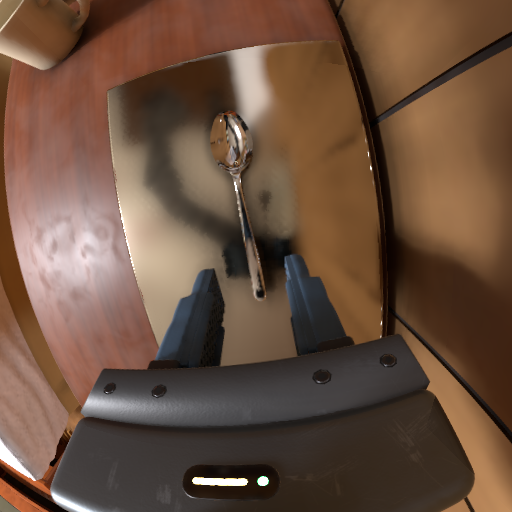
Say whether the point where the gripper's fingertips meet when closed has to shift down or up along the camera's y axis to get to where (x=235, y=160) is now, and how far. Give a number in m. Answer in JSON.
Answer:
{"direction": "up", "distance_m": 0.081}

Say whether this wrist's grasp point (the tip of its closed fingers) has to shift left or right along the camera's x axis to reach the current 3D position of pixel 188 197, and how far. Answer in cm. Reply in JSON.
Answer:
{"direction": "left", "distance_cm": 4.7}

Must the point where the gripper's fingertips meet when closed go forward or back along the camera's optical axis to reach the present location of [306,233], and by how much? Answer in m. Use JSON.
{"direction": "forward", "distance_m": 0.025}

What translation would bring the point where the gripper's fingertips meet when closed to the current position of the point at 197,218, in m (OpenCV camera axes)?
(-0.041, -0.043, 0.025)

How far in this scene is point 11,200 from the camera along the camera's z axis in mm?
190

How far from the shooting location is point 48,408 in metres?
0.559

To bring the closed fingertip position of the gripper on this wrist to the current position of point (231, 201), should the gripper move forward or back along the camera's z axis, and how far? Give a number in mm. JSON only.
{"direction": "forward", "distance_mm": 22}

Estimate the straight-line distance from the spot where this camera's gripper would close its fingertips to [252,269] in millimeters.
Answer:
29

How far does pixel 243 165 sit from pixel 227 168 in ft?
0.036

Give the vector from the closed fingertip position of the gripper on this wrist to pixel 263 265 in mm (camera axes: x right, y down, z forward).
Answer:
(7, -9, 31)

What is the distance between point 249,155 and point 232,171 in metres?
0.016

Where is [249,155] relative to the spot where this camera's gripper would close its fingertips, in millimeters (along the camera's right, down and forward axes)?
(-3, -83, 6)

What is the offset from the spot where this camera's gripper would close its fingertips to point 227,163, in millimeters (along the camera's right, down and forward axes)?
(-18, -79, 11)

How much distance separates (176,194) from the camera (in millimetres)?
174

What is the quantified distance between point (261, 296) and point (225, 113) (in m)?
0.134

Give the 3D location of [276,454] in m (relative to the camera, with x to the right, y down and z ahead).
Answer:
(0.004, 0.039, 0.038)

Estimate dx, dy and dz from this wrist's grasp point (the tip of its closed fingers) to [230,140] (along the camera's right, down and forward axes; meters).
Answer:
(-0.016, -0.097, 0.010)

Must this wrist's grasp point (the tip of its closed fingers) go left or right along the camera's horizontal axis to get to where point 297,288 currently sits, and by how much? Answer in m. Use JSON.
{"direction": "right", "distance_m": 0.020}

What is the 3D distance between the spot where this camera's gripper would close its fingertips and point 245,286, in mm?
36

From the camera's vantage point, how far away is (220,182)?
172mm
